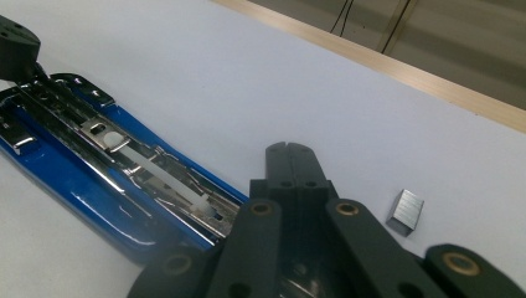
**Question:** the small grey block how wide
I need it in mm.
**Answer:** 14

**Question:** If I'm looking through this camera, how far away is the small grey block? I need it in mm.
**Answer:** 147

